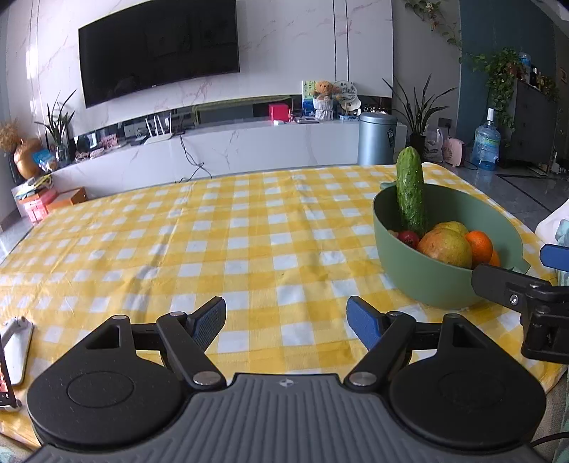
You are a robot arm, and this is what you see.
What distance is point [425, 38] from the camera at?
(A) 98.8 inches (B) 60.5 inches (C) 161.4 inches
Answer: B
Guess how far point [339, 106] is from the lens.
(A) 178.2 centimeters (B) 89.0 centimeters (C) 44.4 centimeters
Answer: A
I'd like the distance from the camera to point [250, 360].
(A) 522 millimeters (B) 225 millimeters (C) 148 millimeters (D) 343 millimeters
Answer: B
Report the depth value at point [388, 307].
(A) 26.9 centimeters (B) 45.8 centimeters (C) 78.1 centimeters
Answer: A
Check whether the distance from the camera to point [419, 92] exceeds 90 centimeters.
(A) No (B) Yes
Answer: B
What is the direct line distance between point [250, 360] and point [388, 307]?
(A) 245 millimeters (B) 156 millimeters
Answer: B
